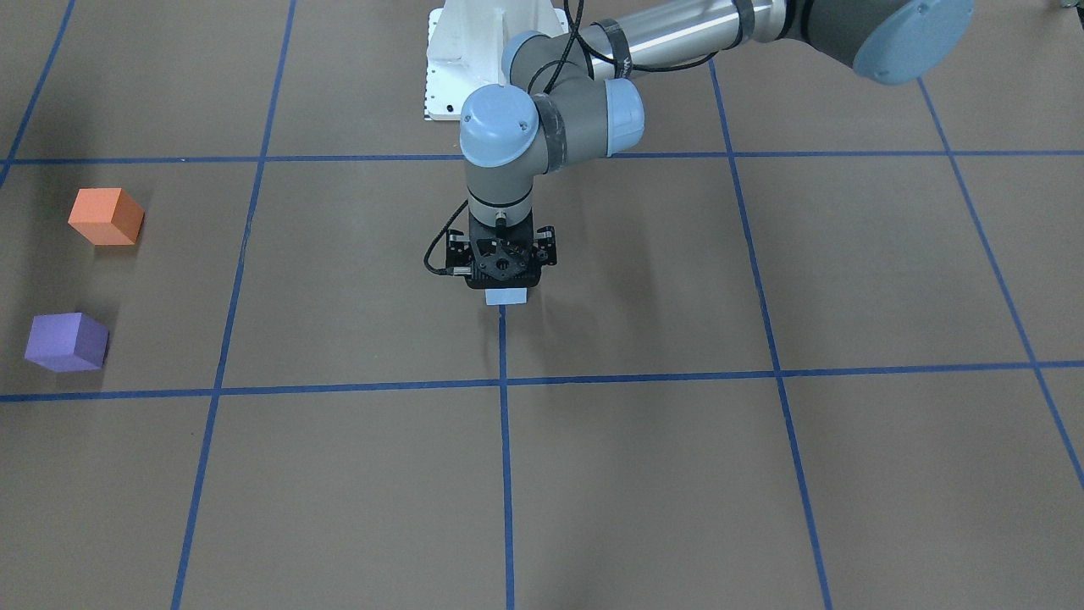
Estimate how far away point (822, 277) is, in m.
0.929
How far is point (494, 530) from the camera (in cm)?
75.1
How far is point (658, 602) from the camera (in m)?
0.727
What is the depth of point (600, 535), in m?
0.755
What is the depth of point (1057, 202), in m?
1.013
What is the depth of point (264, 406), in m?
0.806
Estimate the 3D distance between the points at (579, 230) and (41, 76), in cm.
97.6
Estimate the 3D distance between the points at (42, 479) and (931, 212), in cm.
138.6
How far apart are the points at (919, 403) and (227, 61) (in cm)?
128.0
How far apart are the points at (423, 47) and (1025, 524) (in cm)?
119.8
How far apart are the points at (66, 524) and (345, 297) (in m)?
0.440
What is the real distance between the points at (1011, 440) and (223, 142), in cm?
129.9
